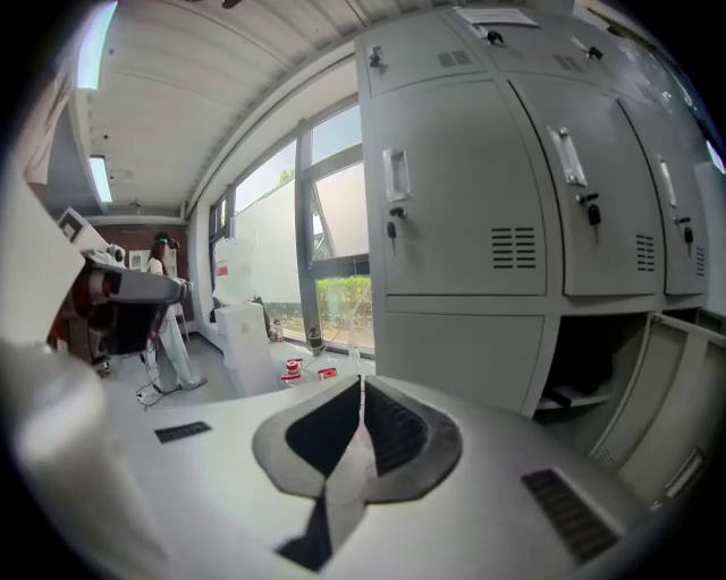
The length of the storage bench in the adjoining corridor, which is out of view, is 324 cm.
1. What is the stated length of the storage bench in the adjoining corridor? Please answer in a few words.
324 cm
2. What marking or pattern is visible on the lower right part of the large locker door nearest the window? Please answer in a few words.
Rows of short horizontal slots
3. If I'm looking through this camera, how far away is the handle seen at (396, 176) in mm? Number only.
263
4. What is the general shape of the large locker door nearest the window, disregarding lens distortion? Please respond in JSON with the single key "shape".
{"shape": "rectangular"}
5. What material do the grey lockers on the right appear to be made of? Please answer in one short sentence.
The lockers appear to be made of metal.
